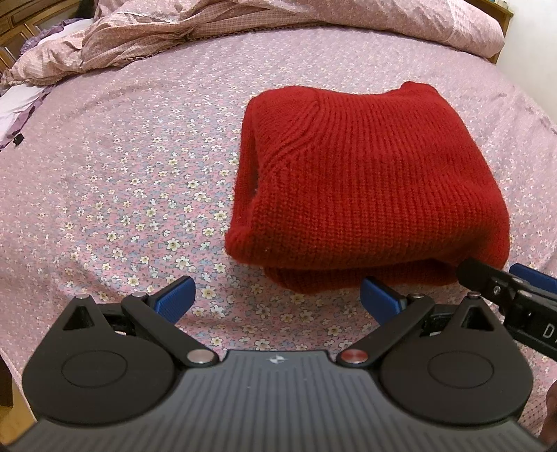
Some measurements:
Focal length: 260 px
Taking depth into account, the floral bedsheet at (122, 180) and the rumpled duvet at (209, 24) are 50.3 centimeters apart.
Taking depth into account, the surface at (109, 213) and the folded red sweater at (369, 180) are 24.2 centimeters apart.
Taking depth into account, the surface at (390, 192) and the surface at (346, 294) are 8.5 centimeters apart.
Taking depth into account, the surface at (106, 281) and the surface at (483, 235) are 29.4 centimeters apart.
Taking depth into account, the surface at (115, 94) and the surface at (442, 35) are 88.4 centimeters apart.
